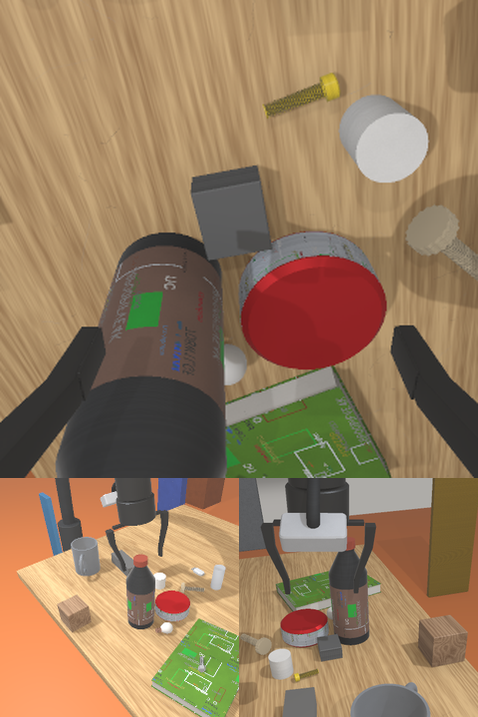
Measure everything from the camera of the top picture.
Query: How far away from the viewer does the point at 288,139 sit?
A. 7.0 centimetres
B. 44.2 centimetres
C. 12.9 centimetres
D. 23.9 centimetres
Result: D.
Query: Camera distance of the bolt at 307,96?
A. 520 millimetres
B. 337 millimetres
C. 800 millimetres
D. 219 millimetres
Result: D.
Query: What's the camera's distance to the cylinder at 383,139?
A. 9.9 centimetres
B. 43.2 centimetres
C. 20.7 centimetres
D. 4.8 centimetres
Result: C.
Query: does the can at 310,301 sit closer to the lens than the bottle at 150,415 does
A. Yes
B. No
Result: B.
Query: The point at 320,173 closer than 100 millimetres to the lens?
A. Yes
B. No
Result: B.
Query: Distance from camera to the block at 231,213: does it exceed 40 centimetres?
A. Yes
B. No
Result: B.
